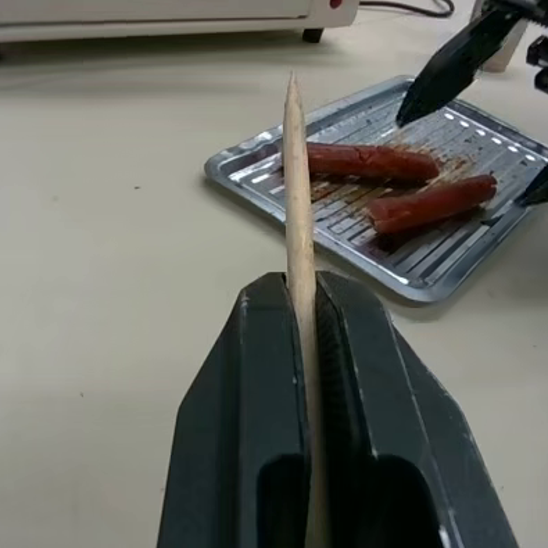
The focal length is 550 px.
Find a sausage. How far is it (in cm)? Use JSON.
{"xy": [430, 206], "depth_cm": 27.5}
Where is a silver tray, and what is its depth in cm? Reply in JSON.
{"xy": [423, 265], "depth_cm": 25.4}
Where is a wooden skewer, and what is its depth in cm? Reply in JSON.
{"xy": [304, 303], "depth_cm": 8.7}
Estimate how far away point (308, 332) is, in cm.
8.4
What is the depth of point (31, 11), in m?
0.36
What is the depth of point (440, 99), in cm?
30.0
